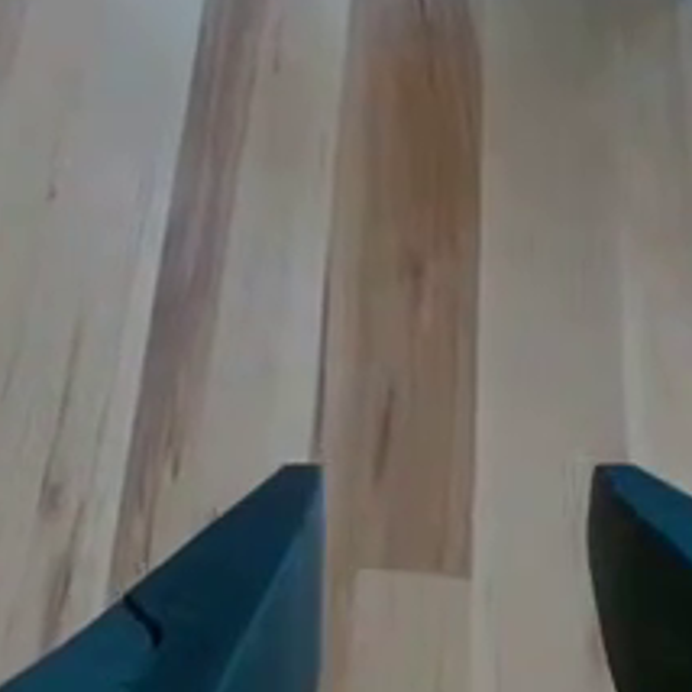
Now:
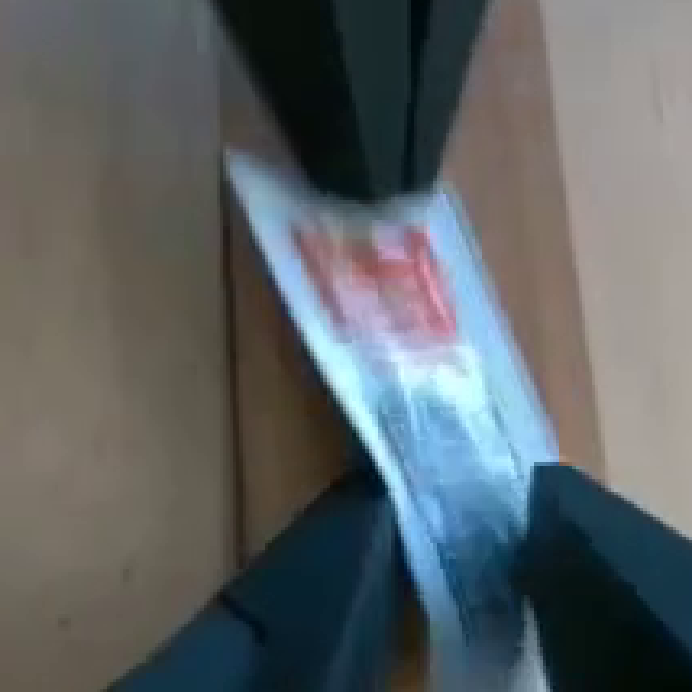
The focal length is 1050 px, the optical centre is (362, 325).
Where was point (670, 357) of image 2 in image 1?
[507, 457]
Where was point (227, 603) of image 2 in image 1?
on the gripper
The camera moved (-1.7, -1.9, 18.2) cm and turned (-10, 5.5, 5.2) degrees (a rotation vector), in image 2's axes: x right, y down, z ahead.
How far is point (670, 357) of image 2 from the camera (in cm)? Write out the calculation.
In image 1: (507, 457)
Lens distortion: small
Corrected for the turn = (507, 457) rotated by (10, -5.5, -5.2) degrees = (408, 264)
Parallax in x = 408 - 670 = -262 px
Pixels from centre = 408 - 362 = 46 px
Depth = (focal length * move right - pixels from centre * move ahead) / parallax = (1050 * (-1.7) - 46 * 18.2) / (-262) = (-1785 - 837.2) / (-262) = -2622.2 / (-262) = 10.0 cm
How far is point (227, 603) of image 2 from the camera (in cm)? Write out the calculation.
In image 1: it moves with the camera, so can't triangulate
Depth ~ 7.4 cm
